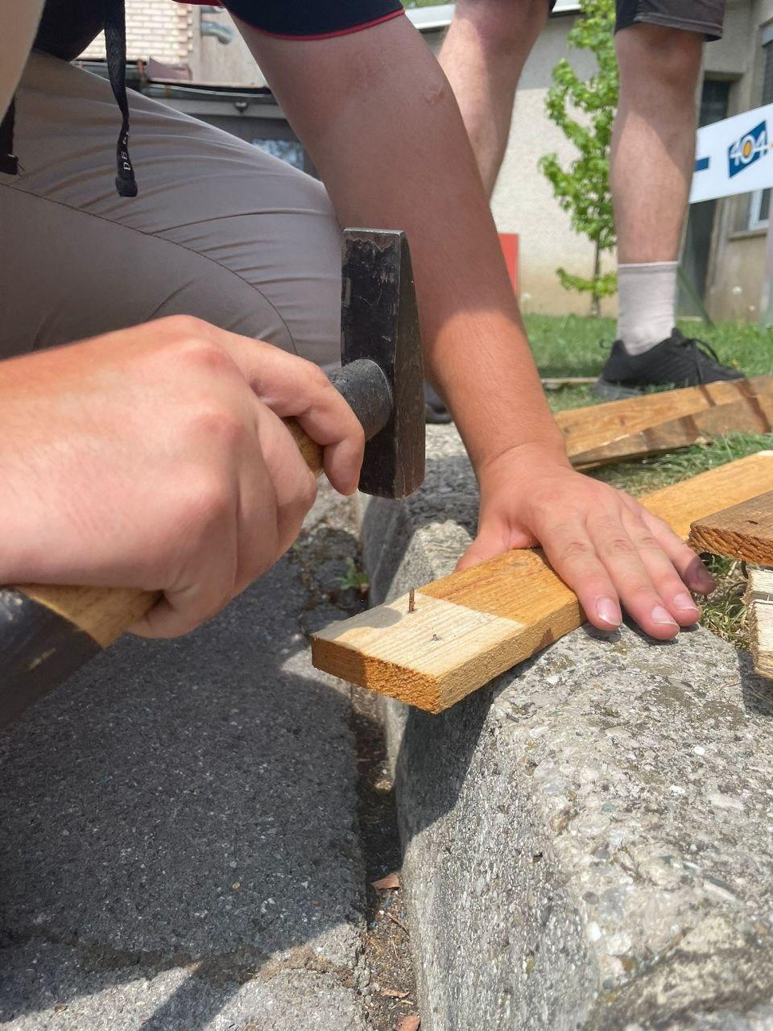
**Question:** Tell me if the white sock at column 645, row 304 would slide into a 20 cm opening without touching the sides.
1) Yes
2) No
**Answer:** 1

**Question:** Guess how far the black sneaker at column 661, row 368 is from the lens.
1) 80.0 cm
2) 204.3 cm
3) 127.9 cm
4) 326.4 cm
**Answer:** 2

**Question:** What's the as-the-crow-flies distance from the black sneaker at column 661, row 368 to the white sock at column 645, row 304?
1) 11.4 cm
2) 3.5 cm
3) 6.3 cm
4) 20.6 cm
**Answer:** 1

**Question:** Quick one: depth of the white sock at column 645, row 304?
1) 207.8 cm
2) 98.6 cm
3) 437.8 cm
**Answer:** 1

